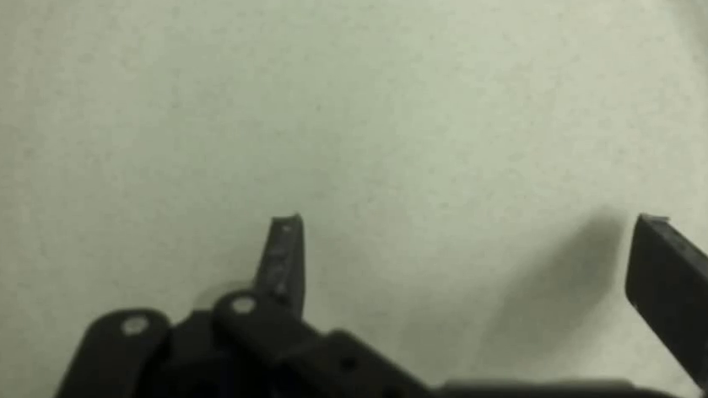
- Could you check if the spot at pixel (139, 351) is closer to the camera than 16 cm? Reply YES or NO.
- YES
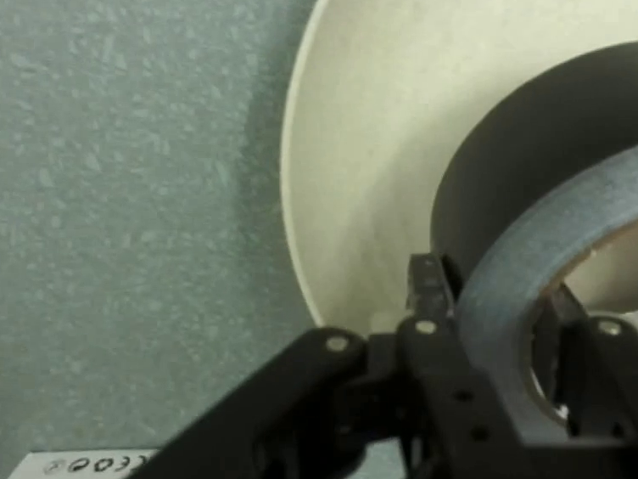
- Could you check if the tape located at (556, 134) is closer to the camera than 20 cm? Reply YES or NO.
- YES
